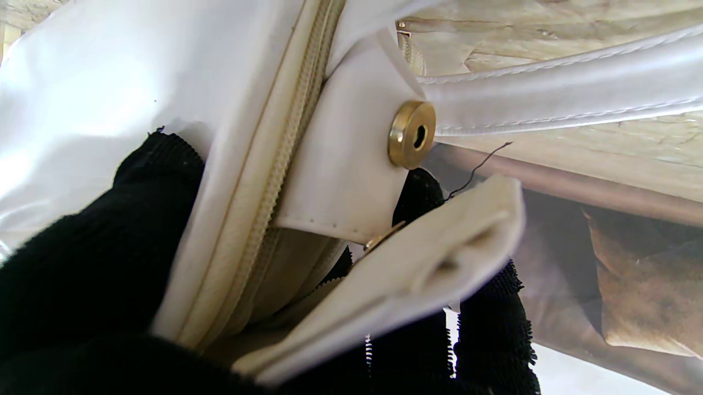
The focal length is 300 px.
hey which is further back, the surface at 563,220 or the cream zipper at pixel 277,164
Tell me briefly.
The surface at 563,220 is farther.
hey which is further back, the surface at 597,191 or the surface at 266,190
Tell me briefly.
The surface at 597,191 is farther.
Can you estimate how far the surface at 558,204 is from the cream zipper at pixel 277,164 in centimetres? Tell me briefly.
About 42.0cm, straight-line.
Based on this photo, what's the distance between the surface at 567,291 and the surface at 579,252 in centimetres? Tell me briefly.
Straight line: 5.0cm.
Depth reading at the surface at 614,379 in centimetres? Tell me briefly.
Its depth is about 34.3cm.
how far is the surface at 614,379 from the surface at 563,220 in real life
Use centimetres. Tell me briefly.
Looks like 19.1cm.
